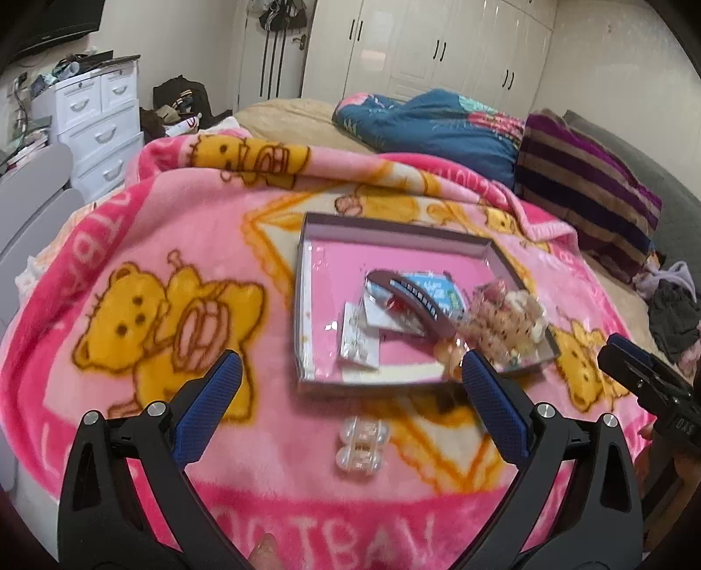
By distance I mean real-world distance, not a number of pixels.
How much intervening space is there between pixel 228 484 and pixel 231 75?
11.658 feet

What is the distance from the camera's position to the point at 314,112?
3.424ft

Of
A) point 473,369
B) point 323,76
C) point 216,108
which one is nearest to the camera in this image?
point 473,369

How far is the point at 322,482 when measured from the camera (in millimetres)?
157

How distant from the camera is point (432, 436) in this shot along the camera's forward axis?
20.0 centimetres

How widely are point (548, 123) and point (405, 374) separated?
0.70m

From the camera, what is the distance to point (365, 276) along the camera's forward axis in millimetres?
325

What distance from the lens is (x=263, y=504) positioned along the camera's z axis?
0.13 meters

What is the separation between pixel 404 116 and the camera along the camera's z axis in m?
0.65

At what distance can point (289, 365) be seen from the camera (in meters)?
0.23

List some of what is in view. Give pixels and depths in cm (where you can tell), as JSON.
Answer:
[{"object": "shallow pink tray", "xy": [307, 263]}, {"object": "dark maroon hair clip", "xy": [421, 307], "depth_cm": 25.9}, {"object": "clear pearl-like hair clip", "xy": [362, 443]}, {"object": "blue printed card", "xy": [438, 287], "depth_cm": 33.2}, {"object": "pink bear-print blanket", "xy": [132, 272], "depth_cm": 24.3}, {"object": "white earring card", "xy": [359, 340], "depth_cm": 24.3}]

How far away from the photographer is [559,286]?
40.1 centimetres

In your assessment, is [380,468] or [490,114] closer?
[380,468]

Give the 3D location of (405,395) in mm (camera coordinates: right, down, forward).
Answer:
(49, 103, 222)

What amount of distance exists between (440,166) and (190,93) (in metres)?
1.92

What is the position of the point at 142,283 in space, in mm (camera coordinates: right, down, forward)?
(-238, 4, 242)

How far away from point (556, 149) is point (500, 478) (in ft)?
2.30

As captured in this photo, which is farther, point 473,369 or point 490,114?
point 490,114
